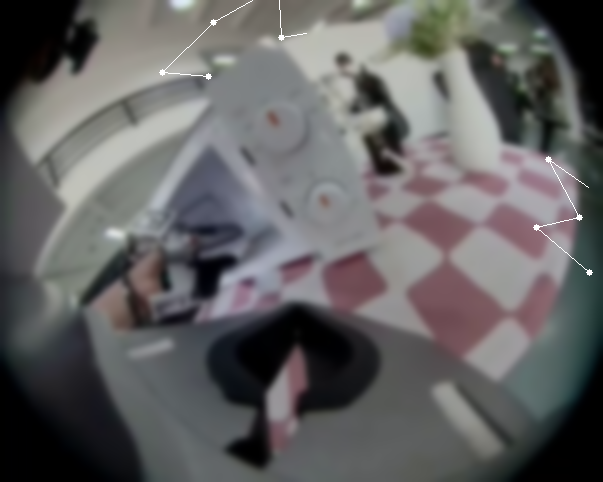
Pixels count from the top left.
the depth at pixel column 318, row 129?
96 mm
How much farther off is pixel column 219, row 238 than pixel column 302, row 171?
94 mm
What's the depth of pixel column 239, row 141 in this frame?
105 mm
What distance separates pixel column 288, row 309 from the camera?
95 mm
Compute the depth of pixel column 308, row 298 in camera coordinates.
184 mm
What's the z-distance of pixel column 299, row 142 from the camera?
96 mm
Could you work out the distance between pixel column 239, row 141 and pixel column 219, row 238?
159 mm
